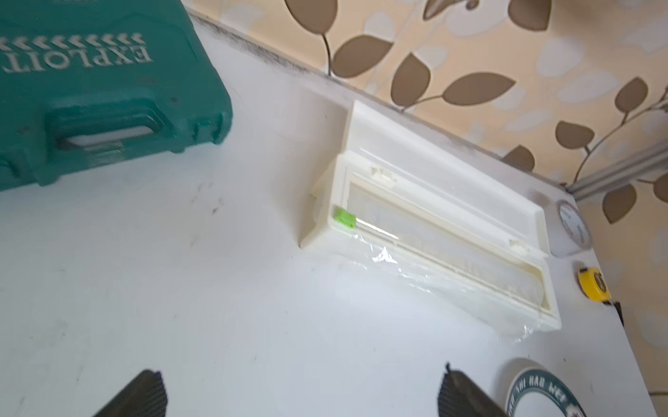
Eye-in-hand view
Please compare the point at (538, 66) and the point at (350, 379) and say which is nearer to the camera.
(A) the point at (538, 66)
(B) the point at (350, 379)
-> B
Of the point at (609, 97) and the point at (176, 413), which is a longer way from the camera?
(A) the point at (176, 413)
(B) the point at (609, 97)
-> B
Could you estimate how much farther the point at (422, 89) is from the camera than the point at (474, 394)?
(A) 0.499m
(B) 0.872m
-> A
